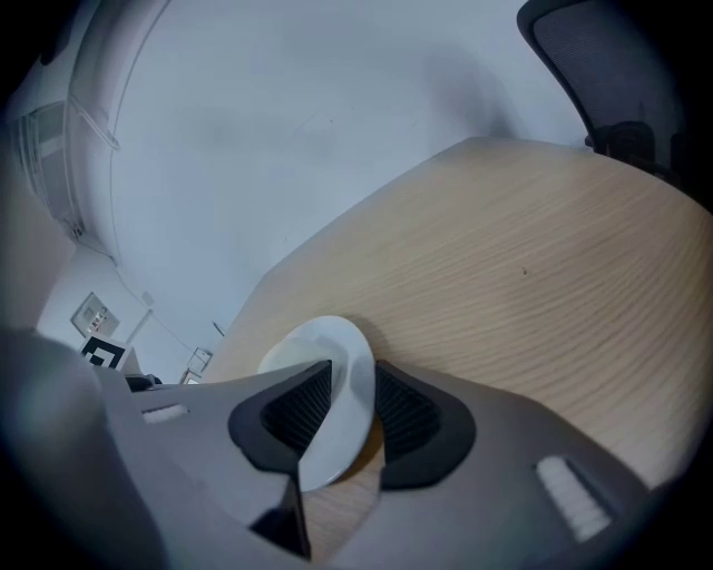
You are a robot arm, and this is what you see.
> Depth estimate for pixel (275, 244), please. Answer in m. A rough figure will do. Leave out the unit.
0.59
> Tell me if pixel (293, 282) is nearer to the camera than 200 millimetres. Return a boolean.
false
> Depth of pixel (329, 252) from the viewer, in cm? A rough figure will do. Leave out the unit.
36
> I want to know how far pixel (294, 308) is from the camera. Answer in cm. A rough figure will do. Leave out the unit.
30
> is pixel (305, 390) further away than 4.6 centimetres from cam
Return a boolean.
true
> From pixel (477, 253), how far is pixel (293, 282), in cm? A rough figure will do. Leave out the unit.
37
